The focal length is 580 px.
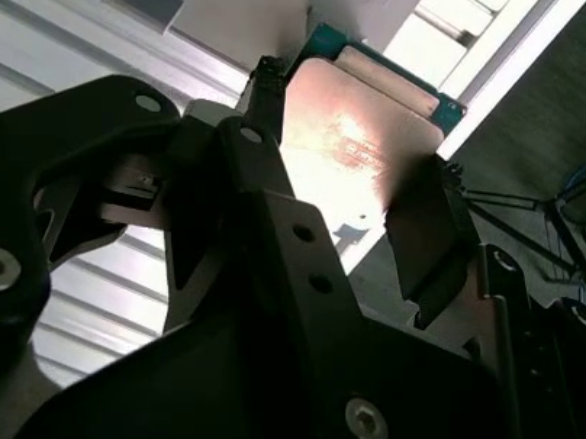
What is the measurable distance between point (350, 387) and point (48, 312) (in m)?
0.443

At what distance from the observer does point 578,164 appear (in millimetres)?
1307

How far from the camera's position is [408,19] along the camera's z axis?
0.309 meters

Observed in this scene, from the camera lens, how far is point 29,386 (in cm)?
6.6

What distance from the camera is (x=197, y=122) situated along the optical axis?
0.113 m

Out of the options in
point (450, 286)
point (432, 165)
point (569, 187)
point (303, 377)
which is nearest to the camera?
point (303, 377)

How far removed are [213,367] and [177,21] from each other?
0.276m

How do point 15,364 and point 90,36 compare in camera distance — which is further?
point 90,36

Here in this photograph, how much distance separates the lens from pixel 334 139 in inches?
5.69

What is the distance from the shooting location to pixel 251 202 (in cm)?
8.9

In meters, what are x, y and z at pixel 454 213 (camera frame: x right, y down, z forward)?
(0.037, -0.001, 0.131)

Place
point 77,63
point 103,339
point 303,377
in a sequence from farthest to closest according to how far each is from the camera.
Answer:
point 103,339
point 77,63
point 303,377

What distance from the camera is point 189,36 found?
0.324m

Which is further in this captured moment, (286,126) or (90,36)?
(90,36)

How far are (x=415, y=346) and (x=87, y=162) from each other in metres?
0.058

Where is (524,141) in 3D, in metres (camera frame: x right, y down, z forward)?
(0.524, -0.177, 1.279)

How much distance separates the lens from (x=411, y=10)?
0.984 feet

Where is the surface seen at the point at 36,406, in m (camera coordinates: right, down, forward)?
(-0.028, 0.020, 0.064)

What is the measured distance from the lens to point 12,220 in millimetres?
71

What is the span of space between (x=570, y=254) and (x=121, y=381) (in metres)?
1.195

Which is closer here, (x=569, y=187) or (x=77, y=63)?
(x=77, y=63)

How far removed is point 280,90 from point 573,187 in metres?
1.245

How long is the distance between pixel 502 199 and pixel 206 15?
110.5cm
